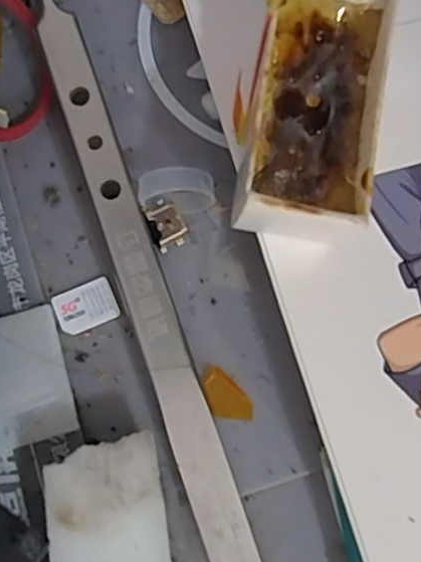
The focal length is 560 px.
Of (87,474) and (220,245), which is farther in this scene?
(220,245)

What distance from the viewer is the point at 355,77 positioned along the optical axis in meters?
0.106

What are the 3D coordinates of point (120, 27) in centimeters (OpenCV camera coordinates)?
(-2.1, -5.8, 13.0)

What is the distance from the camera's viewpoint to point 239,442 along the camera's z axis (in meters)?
0.110

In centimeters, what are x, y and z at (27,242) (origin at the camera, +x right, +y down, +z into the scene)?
(-3.9, -0.8, 11.8)

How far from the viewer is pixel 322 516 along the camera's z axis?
0.357ft

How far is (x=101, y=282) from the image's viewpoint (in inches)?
4.60

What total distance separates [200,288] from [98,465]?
1.62 inches

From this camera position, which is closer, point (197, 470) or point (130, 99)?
point (197, 470)

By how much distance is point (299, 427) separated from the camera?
0.368 feet

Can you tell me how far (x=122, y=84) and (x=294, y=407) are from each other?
0.261 ft

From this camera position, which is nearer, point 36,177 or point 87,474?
point 87,474

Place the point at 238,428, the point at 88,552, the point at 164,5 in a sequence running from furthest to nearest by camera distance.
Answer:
the point at 164,5, the point at 238,428, the point at 88,552

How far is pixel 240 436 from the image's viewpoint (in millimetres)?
111

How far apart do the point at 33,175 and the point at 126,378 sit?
4.9 centimetres

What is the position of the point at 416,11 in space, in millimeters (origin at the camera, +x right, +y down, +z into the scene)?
(43, -57, 125)

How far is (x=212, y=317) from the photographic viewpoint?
116 millimetres

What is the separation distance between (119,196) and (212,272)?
2.5cm

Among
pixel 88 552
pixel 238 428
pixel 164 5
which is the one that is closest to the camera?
pixel 88 552

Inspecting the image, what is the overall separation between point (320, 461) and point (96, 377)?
0.155 ft

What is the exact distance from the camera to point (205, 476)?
0.345ft

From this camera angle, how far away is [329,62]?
4.23 inches
